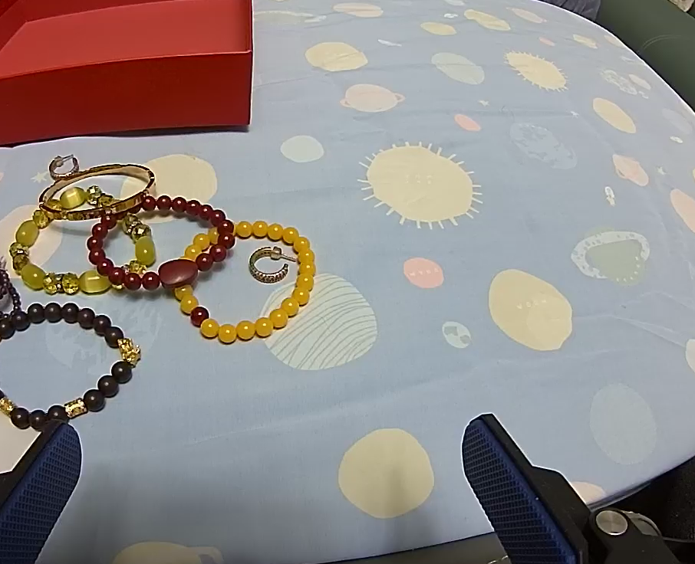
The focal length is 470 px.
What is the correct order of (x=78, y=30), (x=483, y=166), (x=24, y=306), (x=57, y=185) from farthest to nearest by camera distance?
(x=78, y=30)
(x=483, y=166)
(x=57, y=185)
(x=24, y=306)

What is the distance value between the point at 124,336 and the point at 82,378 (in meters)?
0.026

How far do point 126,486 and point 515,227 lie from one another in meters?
0.225

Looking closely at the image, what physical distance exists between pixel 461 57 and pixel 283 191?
0.787 ft

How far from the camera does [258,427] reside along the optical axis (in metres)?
0.166

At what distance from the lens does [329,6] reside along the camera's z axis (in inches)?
15.98

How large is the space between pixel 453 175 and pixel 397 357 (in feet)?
0.417

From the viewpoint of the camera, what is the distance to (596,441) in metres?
0.182

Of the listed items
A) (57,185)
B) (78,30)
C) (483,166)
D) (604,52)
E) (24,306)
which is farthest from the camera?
(604,52)

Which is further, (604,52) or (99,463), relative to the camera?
(604,52)

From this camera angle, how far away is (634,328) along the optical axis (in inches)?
8.81

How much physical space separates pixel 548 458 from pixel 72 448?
0.565ft

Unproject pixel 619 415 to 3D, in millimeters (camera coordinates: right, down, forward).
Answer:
(130, 60, 191)

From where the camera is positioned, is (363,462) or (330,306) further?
(330,306)

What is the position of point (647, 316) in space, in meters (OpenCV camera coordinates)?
(0.171, 0.018, 0.230)

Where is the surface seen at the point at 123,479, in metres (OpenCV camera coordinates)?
(-0.077, 0.070, 0.143)

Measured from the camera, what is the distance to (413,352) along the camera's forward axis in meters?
0.195

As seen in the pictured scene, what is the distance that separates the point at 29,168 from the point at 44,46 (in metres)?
0.188

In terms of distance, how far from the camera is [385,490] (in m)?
0.158

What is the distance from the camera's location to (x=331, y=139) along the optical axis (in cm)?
27.3

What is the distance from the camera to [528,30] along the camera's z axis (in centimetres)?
46.1

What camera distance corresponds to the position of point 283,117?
0.922ft
